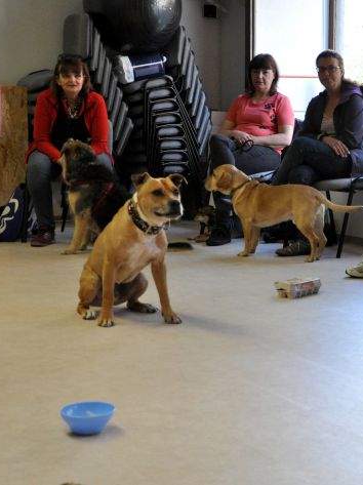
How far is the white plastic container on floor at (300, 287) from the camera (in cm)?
372.3
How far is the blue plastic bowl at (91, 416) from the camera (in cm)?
202.0
